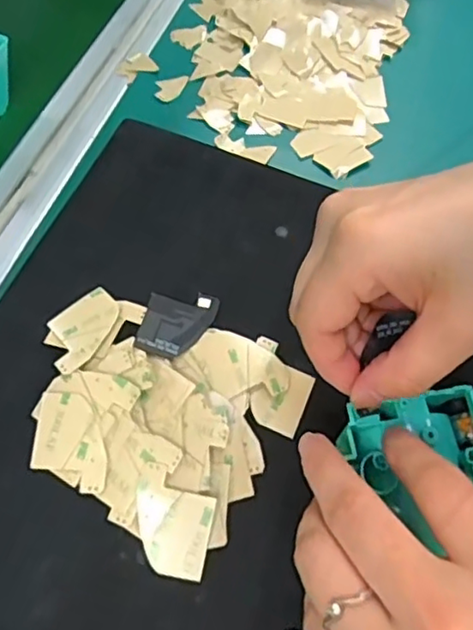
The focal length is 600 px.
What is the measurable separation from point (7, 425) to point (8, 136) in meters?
0.191

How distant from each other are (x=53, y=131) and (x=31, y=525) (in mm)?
210

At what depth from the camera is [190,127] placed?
352mm

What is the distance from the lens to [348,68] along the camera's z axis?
38.6 centimetres

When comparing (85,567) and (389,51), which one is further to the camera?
(389,51)

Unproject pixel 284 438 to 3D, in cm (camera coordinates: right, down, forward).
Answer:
(2.2, 5.2, 27.6)

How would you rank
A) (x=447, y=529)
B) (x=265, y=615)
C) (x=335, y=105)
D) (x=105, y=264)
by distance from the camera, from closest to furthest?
(x=447, y=529) → (x=265, y=615) → (x=105, y=264) → (x=335, y=105)

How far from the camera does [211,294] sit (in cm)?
30.3

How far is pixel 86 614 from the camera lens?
249 millimetres

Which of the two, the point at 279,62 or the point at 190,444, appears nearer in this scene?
the point at 190,444

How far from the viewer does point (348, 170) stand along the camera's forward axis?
35.1 cm

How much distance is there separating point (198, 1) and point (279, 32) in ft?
0.213

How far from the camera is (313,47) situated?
1.259 ft

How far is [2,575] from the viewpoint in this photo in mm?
252

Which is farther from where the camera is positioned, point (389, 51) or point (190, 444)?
point (389, 51)

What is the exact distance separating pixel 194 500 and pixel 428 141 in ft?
0.843

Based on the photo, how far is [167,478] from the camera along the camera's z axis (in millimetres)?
259

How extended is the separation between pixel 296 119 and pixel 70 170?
0.140 meters

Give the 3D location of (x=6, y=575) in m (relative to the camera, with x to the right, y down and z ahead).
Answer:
(-0.085, 0.094, 0.252)

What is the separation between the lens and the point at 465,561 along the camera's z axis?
18.4 centimetres

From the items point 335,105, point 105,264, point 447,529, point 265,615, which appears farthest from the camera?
point 335,105

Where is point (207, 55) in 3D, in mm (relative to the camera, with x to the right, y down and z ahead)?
(-19, -174, 381)

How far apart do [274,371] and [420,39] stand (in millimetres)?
276
